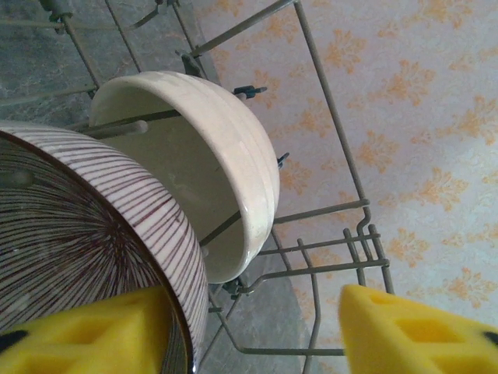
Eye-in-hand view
> Please check if the fingers are aligned to the striped bowl at (x=59, y=255) within 4 cm.
nope
> Still short of the striped bowl at (x=59, y=255) after the jaws advance 5.8 cm straight ahead?
nope
